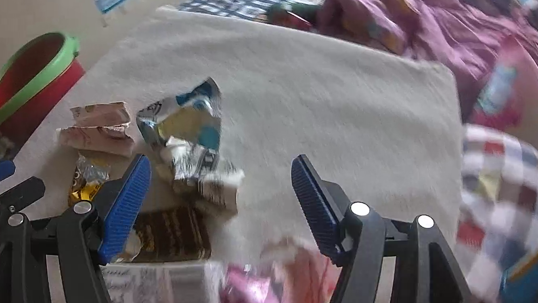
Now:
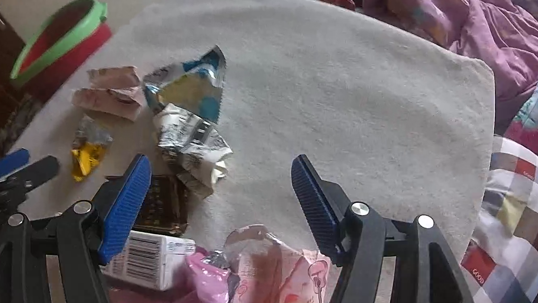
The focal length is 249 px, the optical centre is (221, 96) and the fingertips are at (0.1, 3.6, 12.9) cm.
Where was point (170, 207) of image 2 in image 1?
[192, 236]
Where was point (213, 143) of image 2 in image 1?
[224, 168]
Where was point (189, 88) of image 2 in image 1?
[188, 120]
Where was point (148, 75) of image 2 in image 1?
[142, 110]
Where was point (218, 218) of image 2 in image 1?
[240, 237]
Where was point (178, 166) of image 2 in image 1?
[195, 195]
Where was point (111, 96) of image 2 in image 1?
[103, 133]
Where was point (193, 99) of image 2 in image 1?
[192, 131]
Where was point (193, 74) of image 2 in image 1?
[190, 106]
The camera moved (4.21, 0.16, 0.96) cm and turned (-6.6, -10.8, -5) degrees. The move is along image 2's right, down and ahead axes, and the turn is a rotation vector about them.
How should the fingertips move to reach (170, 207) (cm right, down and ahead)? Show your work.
In image 1: (192, 236)
Lens distortion: noticeable, but triangulation still works here
Corrected for the turn = (192, 236) rotated by (6.6, 10.8, 5) degrees = (229, 199)
Parallax in x = 229 - 170 = 59 px
Pixels from centre = 229 - 221 = 8 px
Depth = (focal length * move right - pixels from centre * move ahead) / parallax = (249 * 4.21 - 8 * 0.96) / 59 = (1048.29 - 7.68) / 59 = 1040.61 / 59 = 17.6 cm
Right of the camera ~ -3.9 cm
Down from the camera ~ 8.6 cm
From the fingertips = (right, down, depth) - fingertips = (-3.9, 8.6, 17.6) - (0.1, 3.6, 12.9) = (-4.0, 5.0, 4.7) cm
Between the fingers? no
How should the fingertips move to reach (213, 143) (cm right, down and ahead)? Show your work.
In image 1: (224, 168)
Lens distortion: small
Corrected for the turn = (224, 168) rotated by (6.6, 10.8, 5) degrees = (266, 141)
Parallax in x = 266 - 213 = 53 px
Pixels from centre = 266 - 221 = 45 px
Depth = (focal length * move right - pixels from centre * move ahead) / parallax = (249 * 4.21 - 45 * 0.96) / 53 = (1048.29 - 43.2) / 53 = 1005.09 / 53 = 19.0 cm
Right of the camera = (x - centre x) * depth / focal length = (213 - 221) * 19.0 / 249 = -0.6 cm
Down from the camera = (y - centre y) * depth / focal length = (143 - 96) * 19.0 / 249 = 3.6 cm
From the fingertips = (right, down, depth) - fingertips = (-0.6, 3.6, 19.0) - (0.1, 3.6, 12.9) = (-0.7, 0.0, 6.1) cm
Between the fingers? no
